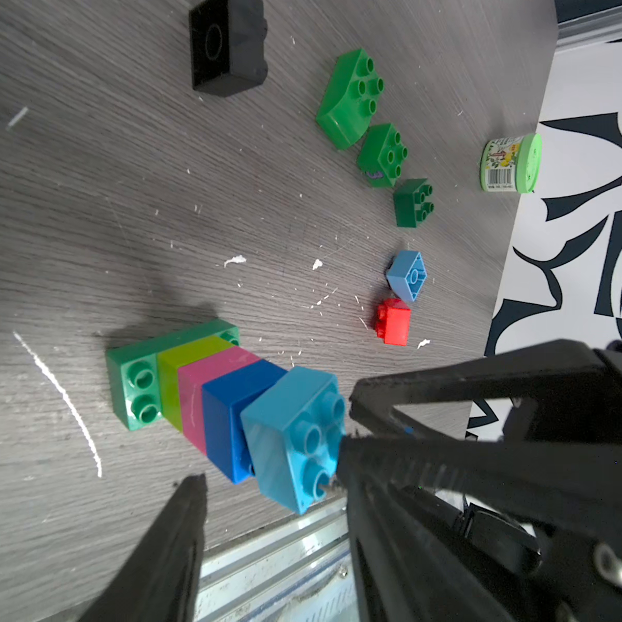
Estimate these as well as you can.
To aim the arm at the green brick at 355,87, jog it 5.2 centimeters right and 10.1 centimeters up.
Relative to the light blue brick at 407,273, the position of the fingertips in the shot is lower.
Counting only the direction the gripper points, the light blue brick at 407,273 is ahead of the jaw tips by 22.3 centimeters.
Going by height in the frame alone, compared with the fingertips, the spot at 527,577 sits lower.
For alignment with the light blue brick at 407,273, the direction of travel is right.
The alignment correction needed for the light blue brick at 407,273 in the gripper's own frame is 11.9 centimeters right and 3.2 centimeters down.
